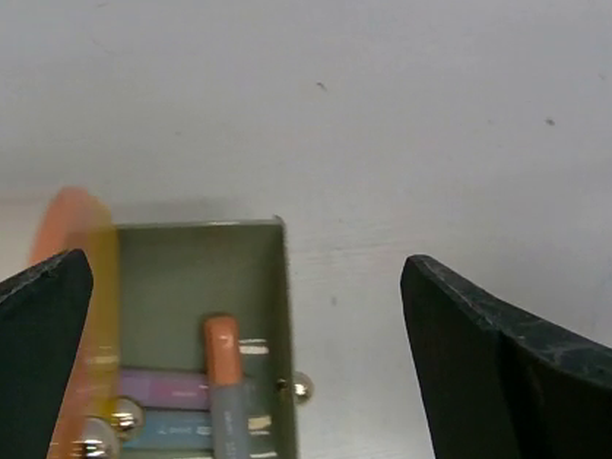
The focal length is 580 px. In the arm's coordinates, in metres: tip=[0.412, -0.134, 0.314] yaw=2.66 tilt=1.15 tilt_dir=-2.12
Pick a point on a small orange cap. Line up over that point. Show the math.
Small orange cap: at (224, 363)
Going straight down, the gripper lands at: (203, 321)
Error right in the picture ≈ 0.014 m
Error up in the picture ≈ -0.027 m
Picture right, in the arm's axes = (cos(yaw), sin(yaw)) = (cos(2.66), sin(2.66)) = (-0.886, 0.463)
Picture up, in the arm's axes = (-sin(yaw), cos(yaw)) = (-0.463, -0.886)
Move = error right * picture right + error up * picture up = 0.014 * (-0.886, 0.463) + (-0.027) * (-0.463, -0.886) = (0.000, 0.030) m
Goal = tip + move = (0.412, -0.134) + (0.000, 0.030) = (0.412, -0.104) m
Distance to move = sqrt(0.000^2 + 0.030^2) = 0.030 m
Lined up before the move (within 0.02 m)? 0.030 >= 0.02, so no
